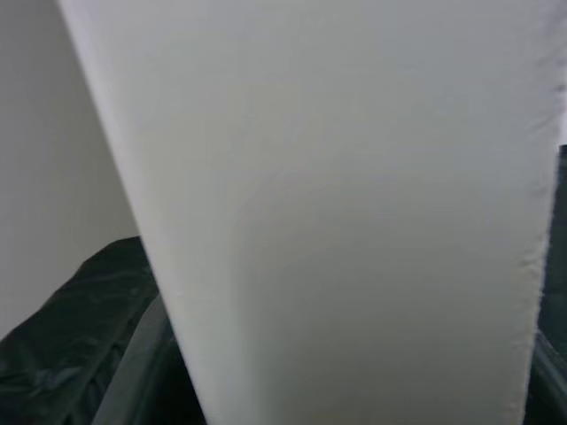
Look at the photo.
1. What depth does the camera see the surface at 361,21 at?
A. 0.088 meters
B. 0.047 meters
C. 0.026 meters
B. 0.047 meters
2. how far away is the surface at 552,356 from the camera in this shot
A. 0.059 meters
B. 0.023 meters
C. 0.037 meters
A. 0.059 meters
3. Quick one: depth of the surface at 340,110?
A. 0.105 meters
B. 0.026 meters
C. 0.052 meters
C. 0.052 meters
